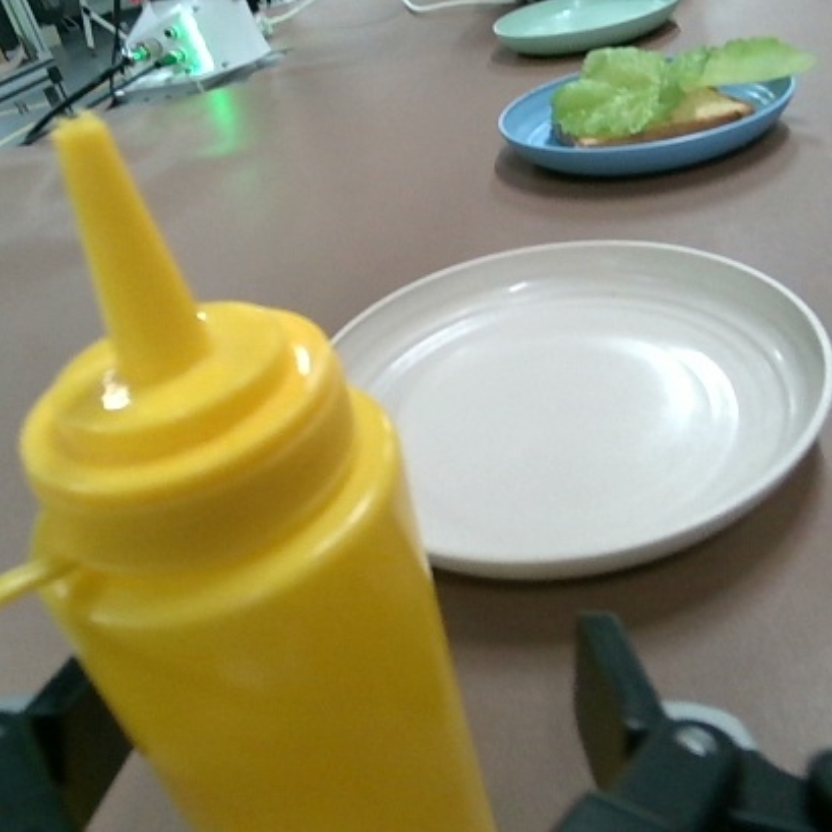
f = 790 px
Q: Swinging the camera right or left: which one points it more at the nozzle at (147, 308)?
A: left
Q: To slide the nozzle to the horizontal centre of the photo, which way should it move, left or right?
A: right
